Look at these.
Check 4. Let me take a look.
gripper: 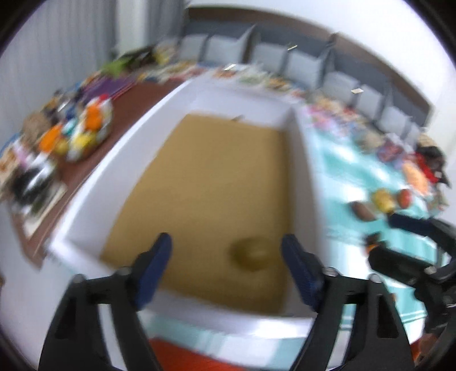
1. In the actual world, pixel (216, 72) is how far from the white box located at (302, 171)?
103.0 cm
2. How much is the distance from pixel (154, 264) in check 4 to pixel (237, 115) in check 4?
43.8 cm
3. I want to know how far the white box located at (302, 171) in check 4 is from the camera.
29.0 cm
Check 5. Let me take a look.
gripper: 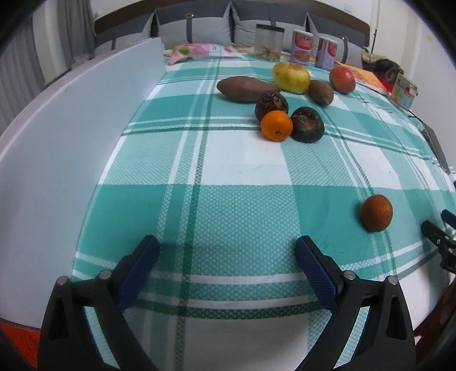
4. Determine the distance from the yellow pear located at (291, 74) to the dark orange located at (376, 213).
23.5 cm
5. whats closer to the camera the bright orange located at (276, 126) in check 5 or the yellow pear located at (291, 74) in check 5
The bright orange
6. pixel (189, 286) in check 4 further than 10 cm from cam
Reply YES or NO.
YES
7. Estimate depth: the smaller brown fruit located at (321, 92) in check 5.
21.6 cm
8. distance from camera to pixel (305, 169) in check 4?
27.5 cm
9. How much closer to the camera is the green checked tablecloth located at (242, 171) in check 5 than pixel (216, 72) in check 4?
83.0 cm
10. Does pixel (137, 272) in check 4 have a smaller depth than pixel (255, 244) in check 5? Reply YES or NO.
YES
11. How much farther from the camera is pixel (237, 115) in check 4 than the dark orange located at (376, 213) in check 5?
34.8 cm
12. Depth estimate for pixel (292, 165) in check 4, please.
35.3 cm
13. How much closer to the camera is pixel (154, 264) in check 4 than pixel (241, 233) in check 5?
2.7 cm
